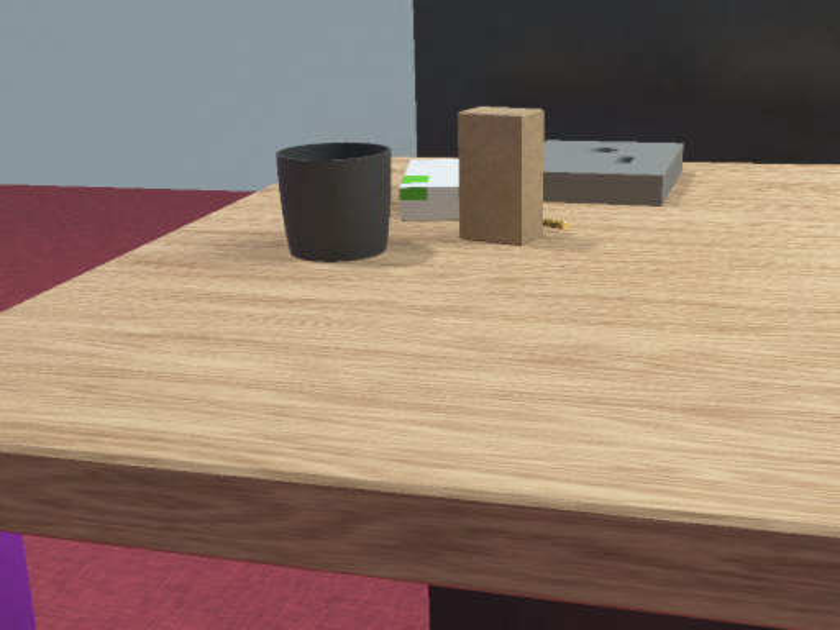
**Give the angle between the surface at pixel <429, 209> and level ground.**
90°

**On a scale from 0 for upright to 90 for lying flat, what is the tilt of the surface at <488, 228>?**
0°

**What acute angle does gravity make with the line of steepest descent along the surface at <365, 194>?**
3°

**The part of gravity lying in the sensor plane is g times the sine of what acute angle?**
73°

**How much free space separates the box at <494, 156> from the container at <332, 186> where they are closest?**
3.5cm

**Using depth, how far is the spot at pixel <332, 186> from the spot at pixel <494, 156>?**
8.4cm

